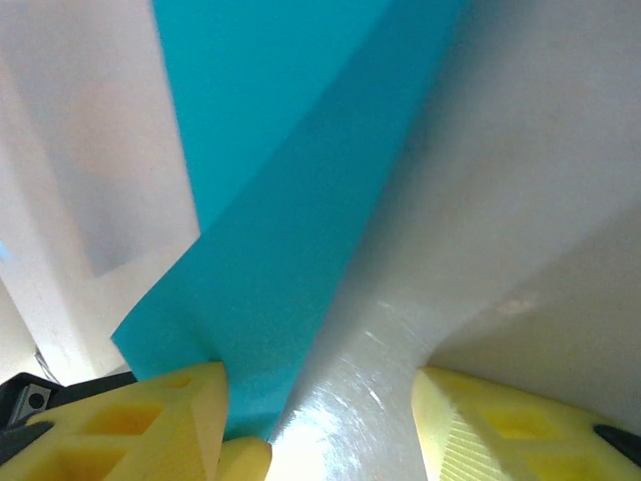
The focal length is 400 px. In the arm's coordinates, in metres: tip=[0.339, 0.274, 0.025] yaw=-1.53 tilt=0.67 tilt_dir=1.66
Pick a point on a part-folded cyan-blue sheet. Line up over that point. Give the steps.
Part-folded cyan-blue sheet: pixel (298, 95)
Going straight down, the gripper lands at: (354, 351)
Gap right in the picture ≈ -0.014 m
Gap up in the picture ≈ 0.062 m
Picture right, in the arm's axes = (cos(yaw), sin(yaw)) = (cos(-1.53), sin(-1.53)) = (0.041, -0.999)
Picture up, in the arm's axes = (-sin(yaw), cos(yaw)) = (0.999, 0.041)
Move = gap right · picture right + gap up · picture up = -0.014 · (0.041, -0.999) + 0.062 · (0.999, 0.041) = (0.061, 0.017) m
Target = tip + move = (0.339, 0.274) + (0.061, 0.017) = (0.400, 0.291) m
Distance to move = √(0.061² + 0.017²) = 0.063 m
Already lined up (within 0.02 m)? 0.063 ≥ 0.02, so no
